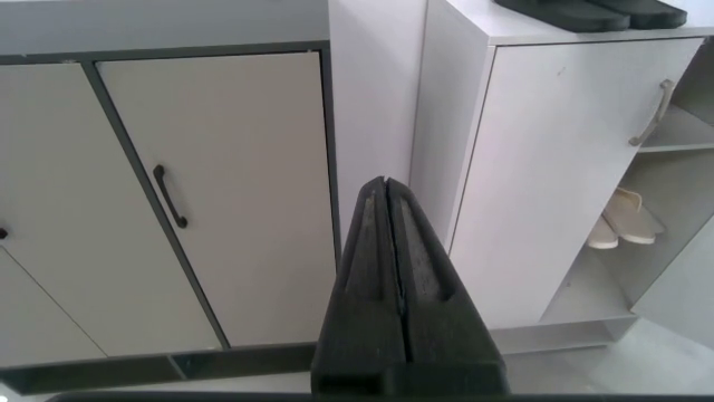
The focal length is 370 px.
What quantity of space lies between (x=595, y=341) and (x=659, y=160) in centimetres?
43.5

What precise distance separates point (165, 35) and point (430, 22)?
379mm

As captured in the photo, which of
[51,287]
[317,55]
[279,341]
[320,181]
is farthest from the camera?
[279,341]

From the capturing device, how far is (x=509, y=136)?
432 millimetres

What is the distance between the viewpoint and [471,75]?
1.353 ft

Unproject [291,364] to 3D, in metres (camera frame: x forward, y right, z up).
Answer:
(0.830, -0.139, -0.350)

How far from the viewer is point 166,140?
1.348ft

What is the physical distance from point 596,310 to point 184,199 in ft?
2.774

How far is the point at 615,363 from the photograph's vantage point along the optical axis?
2.796 feet

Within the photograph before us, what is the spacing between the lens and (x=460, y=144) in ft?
1.524

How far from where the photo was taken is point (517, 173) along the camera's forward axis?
473 mm

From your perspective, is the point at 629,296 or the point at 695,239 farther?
the point at 629,296

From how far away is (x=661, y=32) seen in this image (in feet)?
1.205

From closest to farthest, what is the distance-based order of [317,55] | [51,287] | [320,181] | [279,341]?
[317,55], [320,181], [51,287], [279,341]

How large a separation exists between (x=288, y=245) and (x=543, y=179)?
35.8cm

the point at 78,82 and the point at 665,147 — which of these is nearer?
the point at 78,82

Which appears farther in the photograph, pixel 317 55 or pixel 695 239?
pixel 695 239

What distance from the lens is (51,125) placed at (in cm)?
39.5

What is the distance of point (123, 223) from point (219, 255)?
0.129 meters

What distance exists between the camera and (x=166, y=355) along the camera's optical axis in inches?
28.94

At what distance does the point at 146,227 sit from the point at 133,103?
18.2 cm

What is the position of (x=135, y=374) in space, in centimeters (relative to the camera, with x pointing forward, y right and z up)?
(80.0, -47.1, -35.9)

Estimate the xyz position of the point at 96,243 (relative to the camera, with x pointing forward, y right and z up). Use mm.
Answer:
(515, -358, -49)
